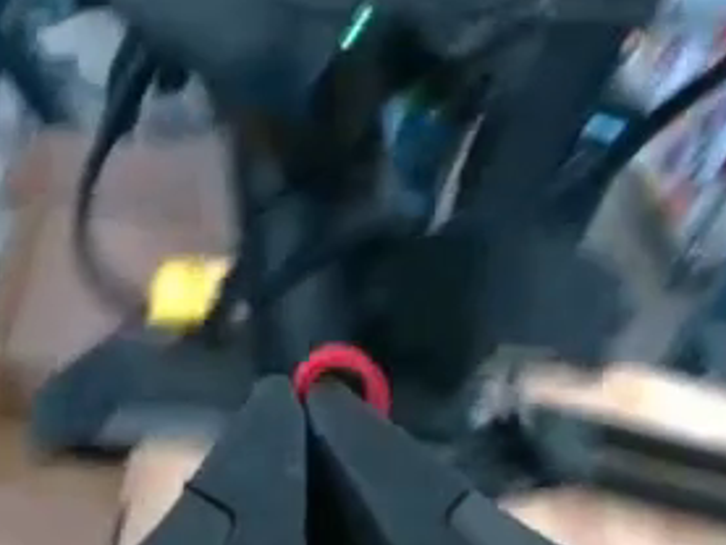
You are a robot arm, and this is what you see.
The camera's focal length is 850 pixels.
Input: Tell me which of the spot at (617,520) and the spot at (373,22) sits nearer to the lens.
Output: The spot at (373,22).
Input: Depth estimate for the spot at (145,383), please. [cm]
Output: 18.0 cm.
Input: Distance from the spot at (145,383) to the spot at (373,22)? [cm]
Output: 11.0 cm.
